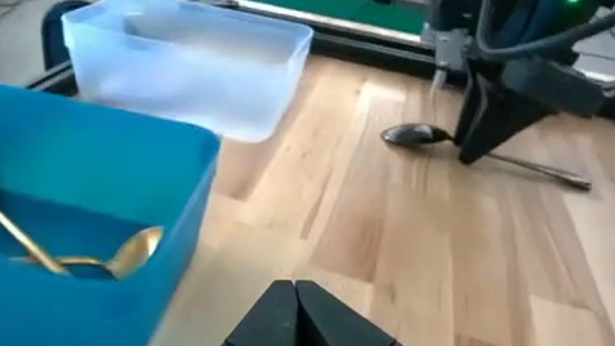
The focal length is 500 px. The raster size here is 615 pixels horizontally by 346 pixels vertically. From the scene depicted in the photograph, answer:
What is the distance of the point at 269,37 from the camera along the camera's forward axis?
478 millimetres

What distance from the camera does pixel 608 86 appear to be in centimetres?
58.7

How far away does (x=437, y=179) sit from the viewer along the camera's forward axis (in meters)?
0.404

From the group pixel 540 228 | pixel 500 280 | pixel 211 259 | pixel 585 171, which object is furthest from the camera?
pixel 585 171

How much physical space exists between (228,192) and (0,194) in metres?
0.143

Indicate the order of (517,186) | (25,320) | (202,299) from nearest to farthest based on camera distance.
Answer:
(25,320) → (202,299) → (517,186)

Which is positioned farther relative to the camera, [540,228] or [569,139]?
[569,139]

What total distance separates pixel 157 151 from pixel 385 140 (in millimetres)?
232

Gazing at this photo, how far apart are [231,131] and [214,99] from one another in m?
0.029

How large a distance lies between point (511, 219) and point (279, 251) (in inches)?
7.11

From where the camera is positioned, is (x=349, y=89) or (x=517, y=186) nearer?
(x=517, y=186)

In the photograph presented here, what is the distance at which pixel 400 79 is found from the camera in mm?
591

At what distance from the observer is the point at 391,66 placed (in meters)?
0.612

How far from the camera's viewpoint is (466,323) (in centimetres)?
27.2

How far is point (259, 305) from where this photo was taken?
0.291 ft

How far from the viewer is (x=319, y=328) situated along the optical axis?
0.080 m

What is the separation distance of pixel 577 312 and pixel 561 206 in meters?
0.124

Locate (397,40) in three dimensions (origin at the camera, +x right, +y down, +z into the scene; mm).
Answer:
(111, -165, 662)

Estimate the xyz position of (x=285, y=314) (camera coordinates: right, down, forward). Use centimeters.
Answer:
(-0.4, 2.4, 8.4)

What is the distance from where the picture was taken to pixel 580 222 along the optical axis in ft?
1.267

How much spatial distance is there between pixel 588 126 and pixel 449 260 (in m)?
0.332

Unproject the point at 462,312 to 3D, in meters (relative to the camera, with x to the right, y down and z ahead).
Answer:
(0.084, 0.077, 0.278)

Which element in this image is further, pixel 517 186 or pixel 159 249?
pixel 517 186
